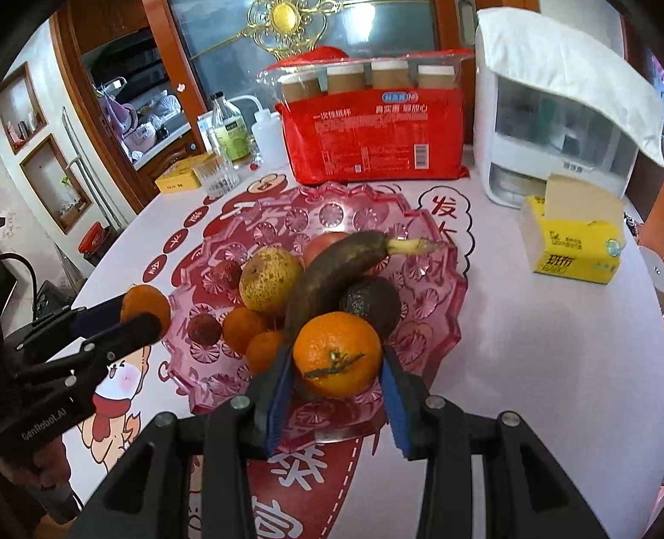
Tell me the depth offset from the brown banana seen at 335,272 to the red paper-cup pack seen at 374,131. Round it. 6 inches
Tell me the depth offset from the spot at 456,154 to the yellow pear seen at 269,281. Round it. -5 inches
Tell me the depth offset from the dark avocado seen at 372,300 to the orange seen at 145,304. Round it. -2 inches
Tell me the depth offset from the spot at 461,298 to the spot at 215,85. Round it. 13 inches
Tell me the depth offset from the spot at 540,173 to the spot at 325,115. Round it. 4 inches
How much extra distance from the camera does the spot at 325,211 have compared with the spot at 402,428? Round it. 9 inches
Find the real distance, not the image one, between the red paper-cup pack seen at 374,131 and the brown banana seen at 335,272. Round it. 10 inches
